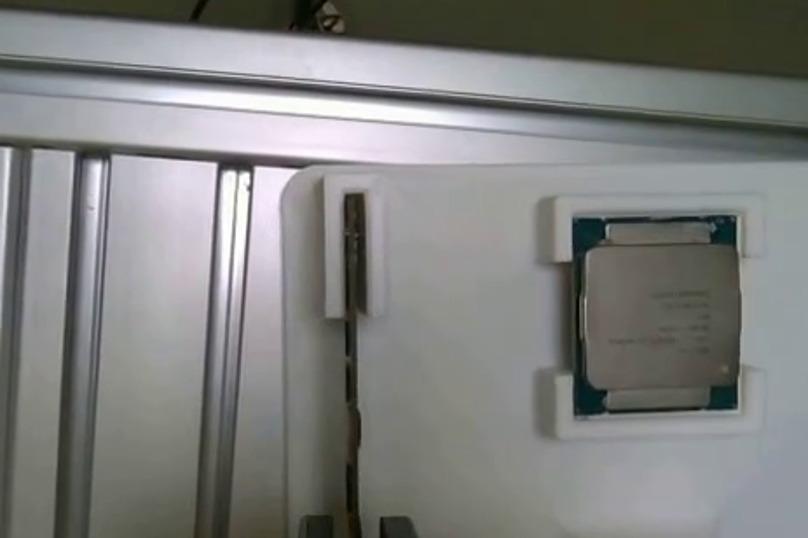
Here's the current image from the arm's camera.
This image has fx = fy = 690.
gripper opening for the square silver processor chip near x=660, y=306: 4.3 centimetres
